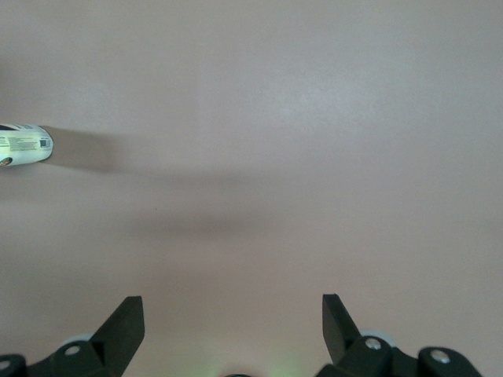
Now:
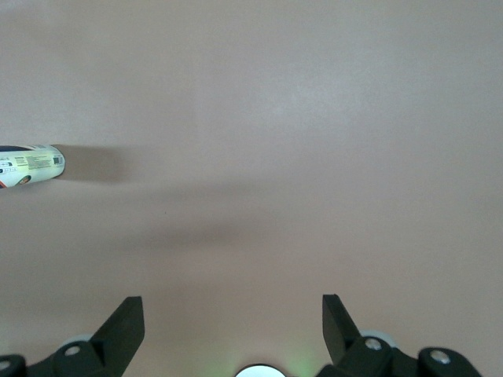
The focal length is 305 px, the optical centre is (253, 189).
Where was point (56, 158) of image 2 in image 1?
[43, 140]
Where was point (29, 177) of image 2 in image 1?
[10, 160]
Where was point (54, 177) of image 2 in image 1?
[39, 161]
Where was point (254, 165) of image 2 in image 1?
[254, 167]
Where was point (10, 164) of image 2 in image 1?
out of view
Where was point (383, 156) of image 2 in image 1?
[392, 170]
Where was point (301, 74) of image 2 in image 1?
[314, 74]
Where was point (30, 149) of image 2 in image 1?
[14, 129]
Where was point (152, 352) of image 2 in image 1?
hidden
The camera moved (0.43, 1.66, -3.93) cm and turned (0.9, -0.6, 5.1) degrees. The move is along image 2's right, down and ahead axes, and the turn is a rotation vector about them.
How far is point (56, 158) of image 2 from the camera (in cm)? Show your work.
Same point in image 1: (43, 140)
Lens distortion: small
Without the rotation = (43, 140) rotated by (-0.9, 0.6, -5.1) degrees = (45, 164)
Disparity in x = 45 - 56 = -11 px
Pixels from centre = 45 - 253 = -208 px
Depth = (focal length * move right - pixels from centre * move ahead) / disparity = (305 * 0.43 - (-208) * (-3.93)) / (-11) = (131.15 - 817.44) / (-11) = -686.29 / (-11) = 62.4 cm
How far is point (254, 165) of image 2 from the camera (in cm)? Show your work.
Same point in image 1: (254, 167)
Lens distortion: small
Without the rotation = (254, 167) rotated by (-0.9, 0.6, -5.1) degrees = (255, 172)
Disparity in y = 172 - 165 = 7 px, too small to triangulate
Depth by eye ≈ 64.2 cm
